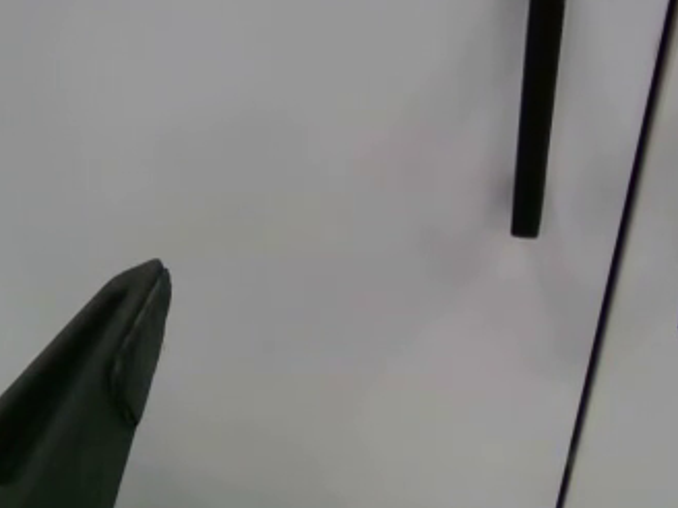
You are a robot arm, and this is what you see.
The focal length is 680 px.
Operator: How much distance separates the camera from the spot at 333,141 (centimetres)?
Robot: 27.9 centimetres
Operator: How much distance separates the camera from the spot at 600,442 (centimetres)?
Robot: 32.1 centimetres
Operator: How much distance separates the camera from the spot at 156,182 (centimetres)?
Robot: 32.1 centimetres
